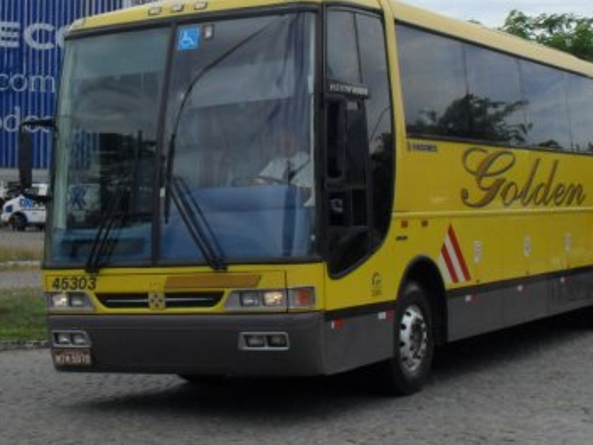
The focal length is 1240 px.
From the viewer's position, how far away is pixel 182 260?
350 inches

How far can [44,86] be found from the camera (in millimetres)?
18441

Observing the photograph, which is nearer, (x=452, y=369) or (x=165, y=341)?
(x=165, y=341)

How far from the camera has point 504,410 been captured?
962 cm

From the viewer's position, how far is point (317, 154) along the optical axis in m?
8.80

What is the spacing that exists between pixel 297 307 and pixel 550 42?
3001cm

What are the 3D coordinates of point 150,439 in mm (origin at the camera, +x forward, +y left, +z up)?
(8397, 991, -1473)

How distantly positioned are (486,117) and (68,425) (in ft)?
17.5

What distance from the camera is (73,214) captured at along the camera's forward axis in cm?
944

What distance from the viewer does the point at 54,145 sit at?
9681 mm

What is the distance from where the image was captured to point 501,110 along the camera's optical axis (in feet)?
41.2

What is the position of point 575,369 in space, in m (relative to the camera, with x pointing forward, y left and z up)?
(11.97, -2.64, -1.40)

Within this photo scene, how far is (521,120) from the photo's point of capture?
43.0ft

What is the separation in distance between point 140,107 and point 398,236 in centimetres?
232

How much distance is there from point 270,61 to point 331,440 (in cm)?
276

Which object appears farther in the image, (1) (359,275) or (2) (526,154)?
(2) (526,154)

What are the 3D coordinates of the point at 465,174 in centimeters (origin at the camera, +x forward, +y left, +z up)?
(1151, -156, 44)

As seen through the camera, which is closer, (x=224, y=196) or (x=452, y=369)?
(x=224, y=196)

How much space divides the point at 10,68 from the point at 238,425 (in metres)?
10.6

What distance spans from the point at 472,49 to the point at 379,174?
9.32 ft

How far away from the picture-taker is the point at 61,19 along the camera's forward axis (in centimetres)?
1841
